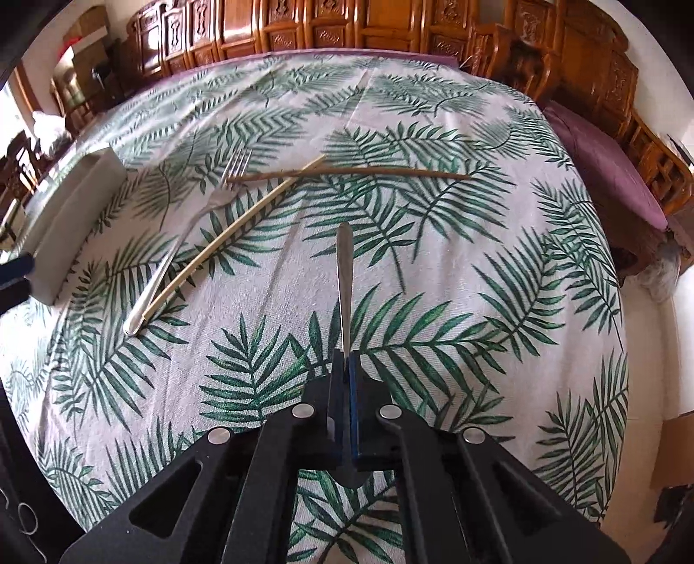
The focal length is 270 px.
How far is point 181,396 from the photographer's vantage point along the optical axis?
0.131 meters

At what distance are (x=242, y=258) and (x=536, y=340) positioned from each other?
202mm

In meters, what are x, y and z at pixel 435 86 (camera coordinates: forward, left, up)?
(0.298, -0.136, 0.313)

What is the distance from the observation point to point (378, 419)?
7.8 centimetres

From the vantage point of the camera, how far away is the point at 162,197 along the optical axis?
8.16 inches

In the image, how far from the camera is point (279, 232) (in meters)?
0.177

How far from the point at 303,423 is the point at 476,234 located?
16.7 centimetres

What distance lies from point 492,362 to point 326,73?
0.455 m

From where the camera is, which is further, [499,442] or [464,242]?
[464,242]

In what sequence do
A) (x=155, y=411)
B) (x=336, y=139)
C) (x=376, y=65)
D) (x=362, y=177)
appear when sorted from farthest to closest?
(x=376, y=65) → (x=336, y=139) → (x=362, y=177) → (x=155, y=411)

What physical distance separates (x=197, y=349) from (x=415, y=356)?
0.128m

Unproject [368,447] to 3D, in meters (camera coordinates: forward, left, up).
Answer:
(0.068, -0.007, -0.045)

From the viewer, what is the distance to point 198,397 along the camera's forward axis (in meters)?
0.131

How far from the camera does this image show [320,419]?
0.262 feet

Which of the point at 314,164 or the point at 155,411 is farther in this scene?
the point at 314,164

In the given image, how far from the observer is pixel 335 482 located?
11.1cm

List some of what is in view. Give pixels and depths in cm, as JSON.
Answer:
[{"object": "pale chopstick", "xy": [229, 231], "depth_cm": 17.8}, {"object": "brown chopstick", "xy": [346, 172], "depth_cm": 20.0}, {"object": "tablecloth", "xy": [434, 269], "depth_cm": 16.2}, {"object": "fork", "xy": [178, 238], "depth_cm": 18.1}]

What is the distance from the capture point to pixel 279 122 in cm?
24.8
